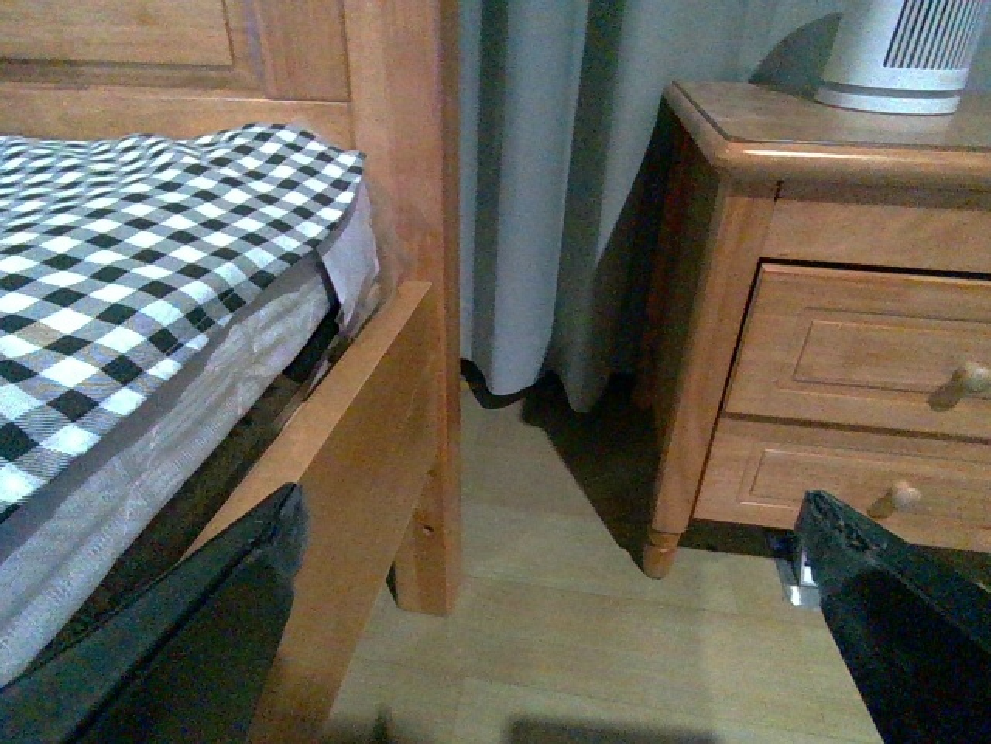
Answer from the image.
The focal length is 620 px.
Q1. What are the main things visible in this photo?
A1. Bed, mattress, curtain, nightstand, floor, gripper fingers

Q2. how far forward must the claw go to be level with the nightstand at x=730, y=186
(in centimetres) Digits only.
A2. 37.9

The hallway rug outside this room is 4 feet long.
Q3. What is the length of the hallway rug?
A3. The hallway rug is 4 feet long.

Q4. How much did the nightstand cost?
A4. Can't tell from the photo

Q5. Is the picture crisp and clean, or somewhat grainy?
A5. Somewhat grainy

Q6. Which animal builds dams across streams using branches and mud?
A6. The beaver

